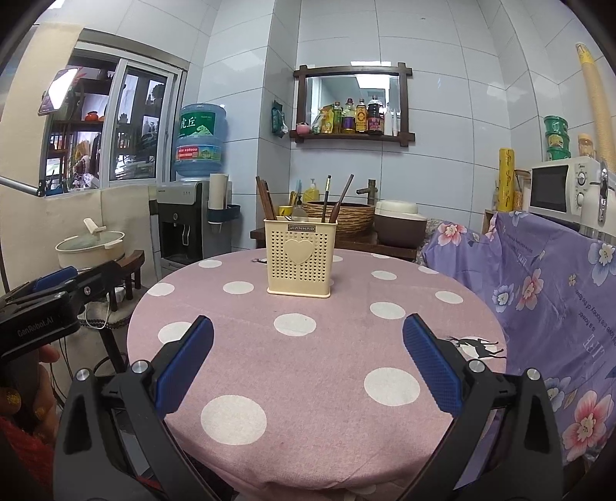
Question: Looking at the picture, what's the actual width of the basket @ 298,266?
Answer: 131 millimeters

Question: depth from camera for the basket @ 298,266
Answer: 475 millimeters

